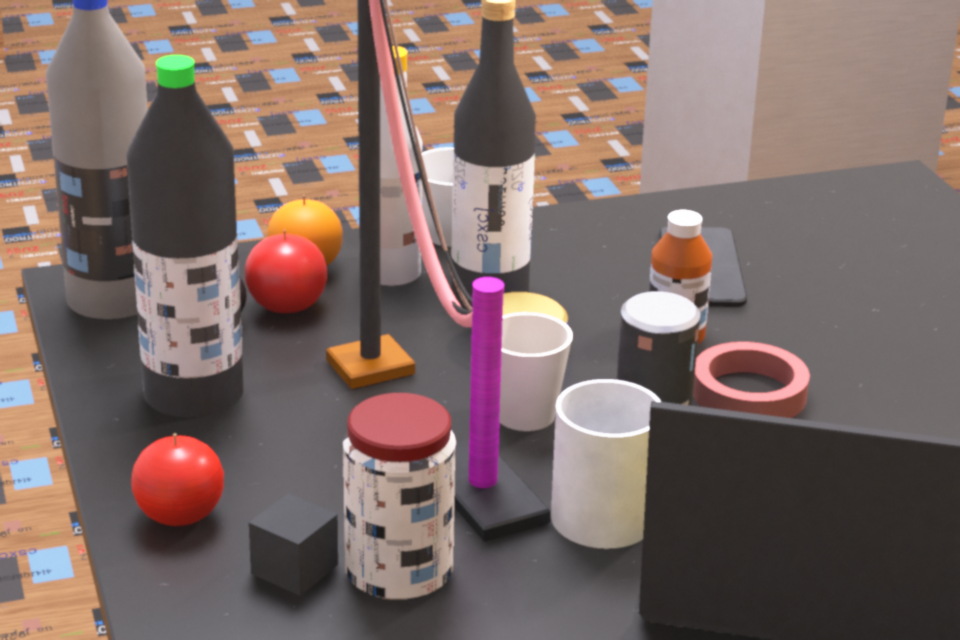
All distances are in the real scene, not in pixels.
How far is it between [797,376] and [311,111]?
2.60 meters

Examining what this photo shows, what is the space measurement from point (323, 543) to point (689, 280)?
1.563ft

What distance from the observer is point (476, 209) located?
1839 millimetres

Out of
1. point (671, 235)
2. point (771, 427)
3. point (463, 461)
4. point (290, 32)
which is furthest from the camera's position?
point (290, 32)

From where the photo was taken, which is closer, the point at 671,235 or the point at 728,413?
the point at 728,413

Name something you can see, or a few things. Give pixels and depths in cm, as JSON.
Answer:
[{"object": "laptop", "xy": [799, 528], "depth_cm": 138.1}]

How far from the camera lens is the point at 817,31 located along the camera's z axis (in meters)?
3.09

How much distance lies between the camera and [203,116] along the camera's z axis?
5.270ft

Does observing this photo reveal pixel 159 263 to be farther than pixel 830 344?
No

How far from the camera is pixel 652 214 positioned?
6.809ft

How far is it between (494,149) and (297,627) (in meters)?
0.54

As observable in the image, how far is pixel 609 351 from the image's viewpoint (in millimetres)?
1824

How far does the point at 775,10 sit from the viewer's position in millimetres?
3050

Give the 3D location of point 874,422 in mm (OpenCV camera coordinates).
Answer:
(345, 90, 1727)

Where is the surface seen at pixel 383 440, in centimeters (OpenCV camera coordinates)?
(-7.0, 8.7, 142.8)

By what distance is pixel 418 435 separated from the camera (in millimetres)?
1435

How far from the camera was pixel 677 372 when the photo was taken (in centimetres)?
164.2

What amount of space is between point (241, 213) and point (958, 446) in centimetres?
261.1
